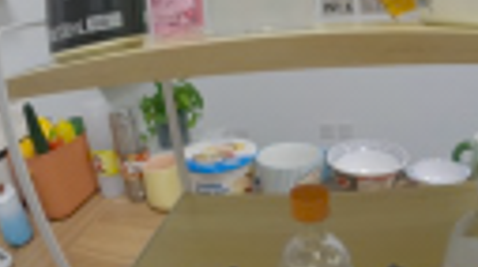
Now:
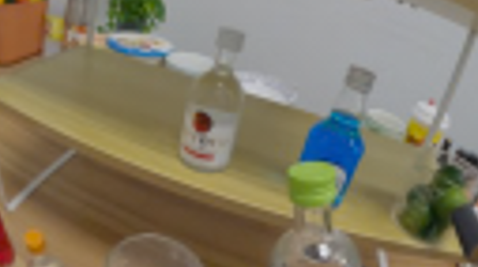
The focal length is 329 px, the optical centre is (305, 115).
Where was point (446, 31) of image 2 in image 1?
hidden
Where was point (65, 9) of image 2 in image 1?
[112, 140]
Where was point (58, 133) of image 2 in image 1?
out of view
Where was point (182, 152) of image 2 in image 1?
out of view
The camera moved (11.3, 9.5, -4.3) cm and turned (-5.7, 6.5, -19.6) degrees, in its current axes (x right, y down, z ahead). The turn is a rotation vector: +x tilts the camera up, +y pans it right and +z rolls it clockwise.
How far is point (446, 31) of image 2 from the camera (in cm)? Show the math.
Same point in image 1: hidden, so can't triangulate
Depth: about 190.2 cm
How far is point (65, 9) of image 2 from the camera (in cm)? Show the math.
Same point in image 1: (112, 140)
Lens distortion: too large to triangulate
Depth: about 57.3 cm
